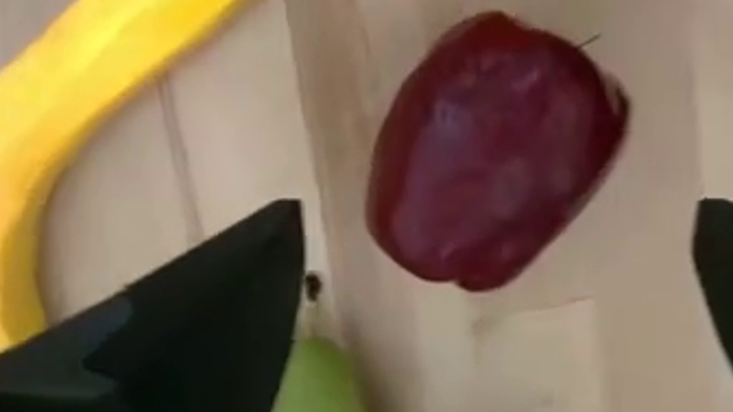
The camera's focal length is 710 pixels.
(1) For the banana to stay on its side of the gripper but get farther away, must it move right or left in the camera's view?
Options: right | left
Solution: left
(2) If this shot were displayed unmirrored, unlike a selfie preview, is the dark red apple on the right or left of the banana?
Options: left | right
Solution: right
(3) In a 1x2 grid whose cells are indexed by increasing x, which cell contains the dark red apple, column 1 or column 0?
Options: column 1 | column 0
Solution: column 1
